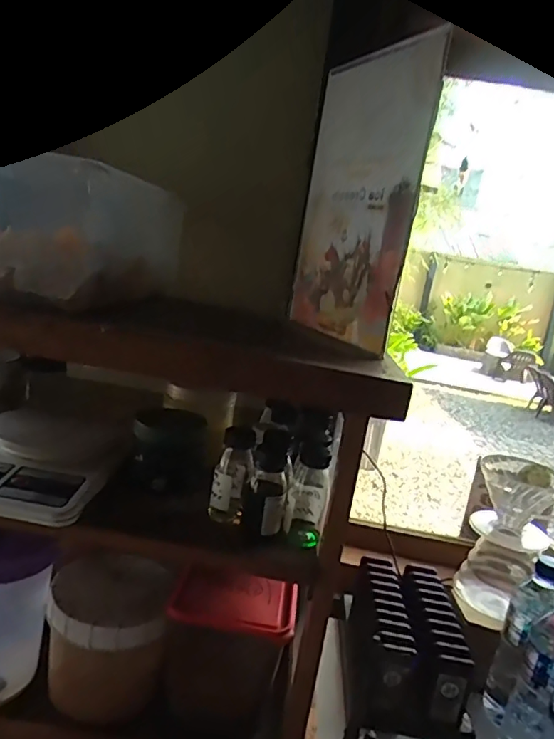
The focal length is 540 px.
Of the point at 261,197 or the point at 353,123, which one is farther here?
the point at 261,197

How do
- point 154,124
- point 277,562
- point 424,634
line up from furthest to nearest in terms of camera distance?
1. point 154,124
2. point 424,634
3. point 277,562

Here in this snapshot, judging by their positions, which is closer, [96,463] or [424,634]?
[96,463]

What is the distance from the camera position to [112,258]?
1.735ft

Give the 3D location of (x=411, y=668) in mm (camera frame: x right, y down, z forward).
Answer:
(159, 352, 641)

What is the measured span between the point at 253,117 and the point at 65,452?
48.7cm

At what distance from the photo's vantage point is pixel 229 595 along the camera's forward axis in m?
0.579

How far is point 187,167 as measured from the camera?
79.7cm

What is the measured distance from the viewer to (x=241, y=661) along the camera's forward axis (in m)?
0.598

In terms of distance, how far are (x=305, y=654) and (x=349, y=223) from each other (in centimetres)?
44.5

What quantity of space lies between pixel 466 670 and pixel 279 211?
63.4cm

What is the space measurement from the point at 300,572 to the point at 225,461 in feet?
0.421

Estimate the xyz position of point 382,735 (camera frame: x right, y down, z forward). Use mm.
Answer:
(121, 421, 626)

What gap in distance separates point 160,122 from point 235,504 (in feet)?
1.773

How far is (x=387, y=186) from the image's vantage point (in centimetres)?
52.9

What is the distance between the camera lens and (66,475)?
543 millimetres

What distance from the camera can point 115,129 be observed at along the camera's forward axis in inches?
30.74

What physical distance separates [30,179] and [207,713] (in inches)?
25.74

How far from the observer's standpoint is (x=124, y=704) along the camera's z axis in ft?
1.860

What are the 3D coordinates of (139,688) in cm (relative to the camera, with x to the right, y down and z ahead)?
(-14.5, 33.7, 57.6)

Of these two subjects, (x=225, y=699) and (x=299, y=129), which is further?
(x=299, y=129)

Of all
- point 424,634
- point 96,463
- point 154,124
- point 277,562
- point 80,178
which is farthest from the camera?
point 154,124

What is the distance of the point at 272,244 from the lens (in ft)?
2.646
